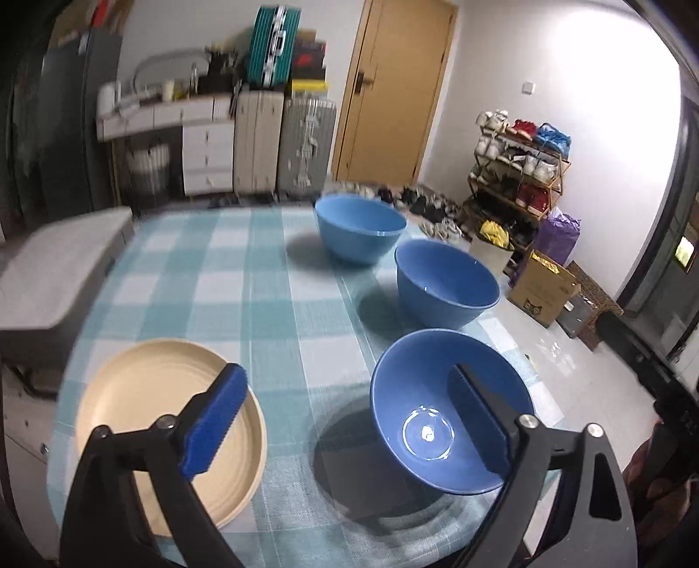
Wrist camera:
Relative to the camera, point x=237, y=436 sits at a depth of 0.204 m.
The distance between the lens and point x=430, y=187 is 2.476 m.
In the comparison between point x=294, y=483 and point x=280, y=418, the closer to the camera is point x=294, y=483.
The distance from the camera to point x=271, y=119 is 1.362 m.
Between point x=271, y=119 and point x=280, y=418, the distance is 1.672 m.
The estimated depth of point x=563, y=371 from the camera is 0.941 m.
